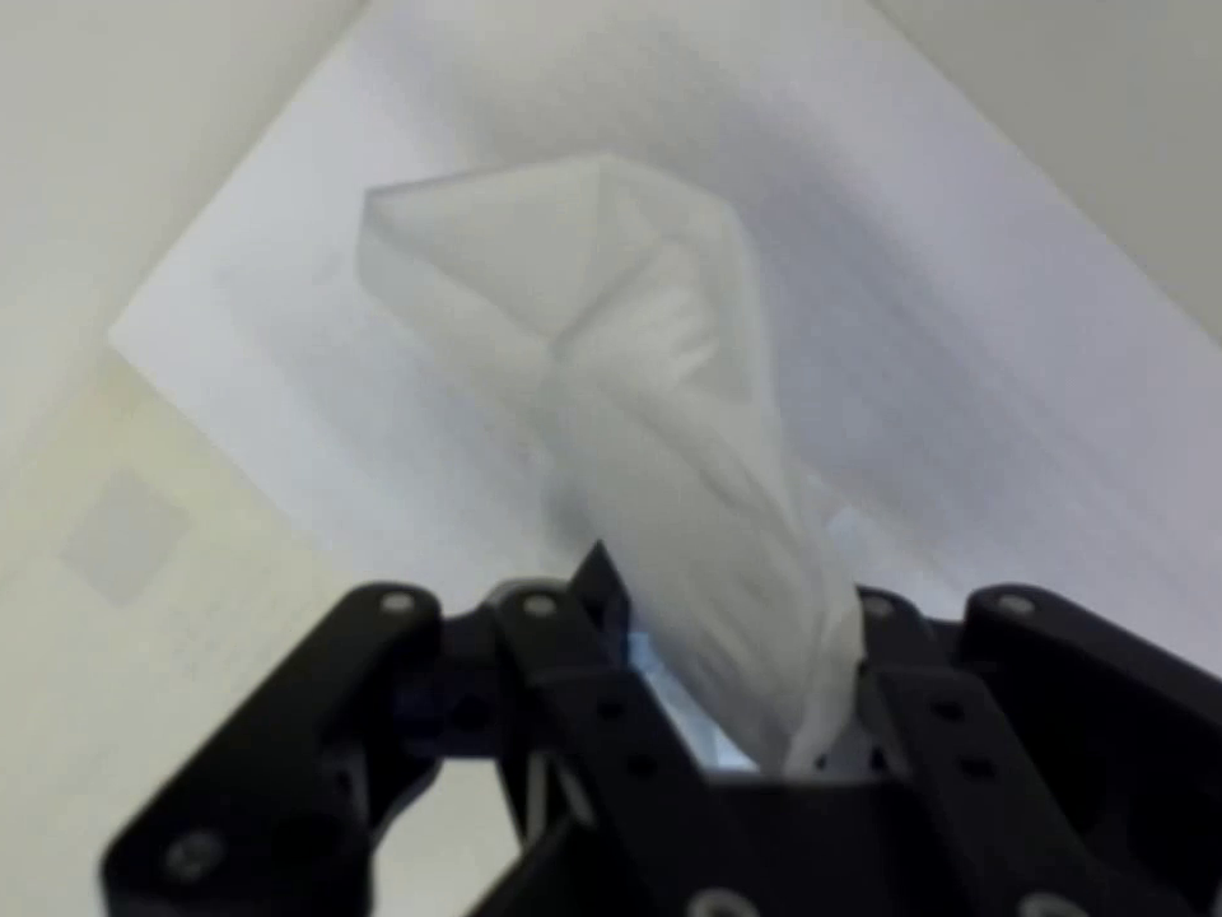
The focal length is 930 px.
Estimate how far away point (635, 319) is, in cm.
14.0
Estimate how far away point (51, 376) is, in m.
0.212
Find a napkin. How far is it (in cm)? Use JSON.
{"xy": [602, 345], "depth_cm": 14.0}
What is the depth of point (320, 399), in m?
0.189
